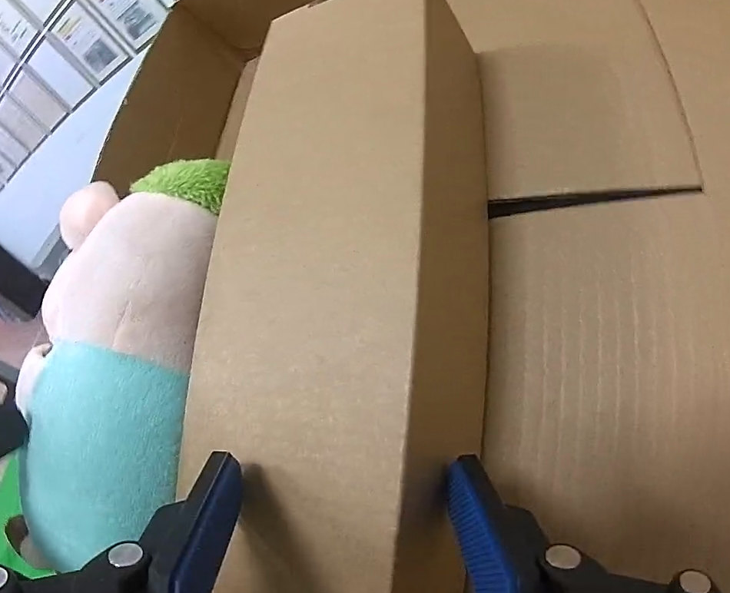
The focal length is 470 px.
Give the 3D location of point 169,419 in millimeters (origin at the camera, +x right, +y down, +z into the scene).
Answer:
(-60, 37, 134)

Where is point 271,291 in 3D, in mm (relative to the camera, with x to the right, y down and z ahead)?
(-25, -1, 126)

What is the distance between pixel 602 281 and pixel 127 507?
0.163 m

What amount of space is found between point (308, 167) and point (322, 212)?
1.7cm

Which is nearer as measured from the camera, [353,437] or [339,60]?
[353,437]

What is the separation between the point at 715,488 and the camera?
9.9cm

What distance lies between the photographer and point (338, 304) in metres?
0.116

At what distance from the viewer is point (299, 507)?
0.105 meters

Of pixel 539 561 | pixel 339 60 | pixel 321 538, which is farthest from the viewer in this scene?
pixel 339 60

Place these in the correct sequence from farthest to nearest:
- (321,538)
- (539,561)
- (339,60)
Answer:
(339,60) → (321,538) → (539,561)

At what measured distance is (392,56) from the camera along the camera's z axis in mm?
135

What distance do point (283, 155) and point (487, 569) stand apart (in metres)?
0.123

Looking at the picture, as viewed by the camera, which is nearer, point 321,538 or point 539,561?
point 539,561

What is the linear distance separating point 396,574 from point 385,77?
134mm

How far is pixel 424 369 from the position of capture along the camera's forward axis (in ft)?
0.355

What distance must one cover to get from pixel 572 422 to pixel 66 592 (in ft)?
0.472

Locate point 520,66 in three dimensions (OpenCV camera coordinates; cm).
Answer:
(6.5, -9.5, 17.2)

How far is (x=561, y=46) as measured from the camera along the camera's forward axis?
16.6 centimetres

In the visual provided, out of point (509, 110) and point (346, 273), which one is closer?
point (346, 273)

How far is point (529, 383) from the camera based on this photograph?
0.478 ft

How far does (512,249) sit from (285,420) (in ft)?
0.300

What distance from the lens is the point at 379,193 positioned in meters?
0.120

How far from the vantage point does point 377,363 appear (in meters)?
0.108
